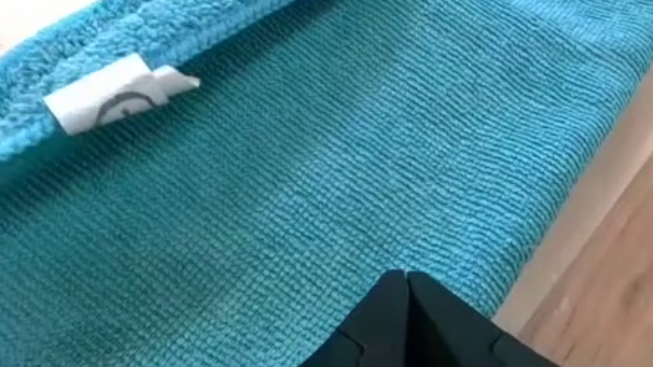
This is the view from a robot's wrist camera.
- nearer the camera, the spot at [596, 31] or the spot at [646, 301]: The spot at [646, 301].
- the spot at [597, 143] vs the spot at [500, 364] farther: The spot at [597, 143].
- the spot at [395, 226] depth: 12.0 centimetres.
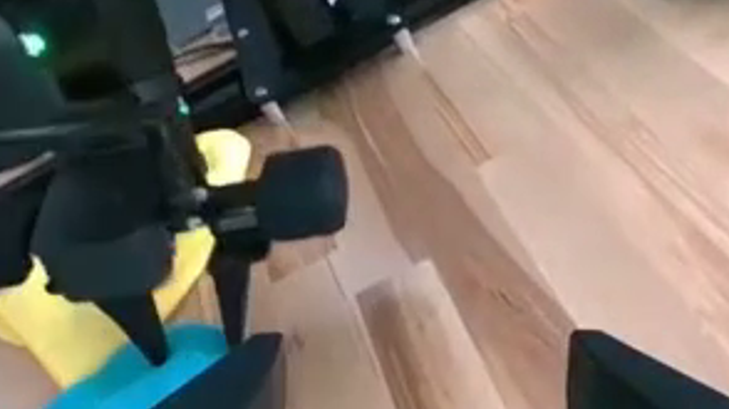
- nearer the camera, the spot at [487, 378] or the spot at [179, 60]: The spot at [487, 378].
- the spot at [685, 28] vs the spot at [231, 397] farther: The spot at [685, 28].
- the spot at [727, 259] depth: 34.6 centimetres.
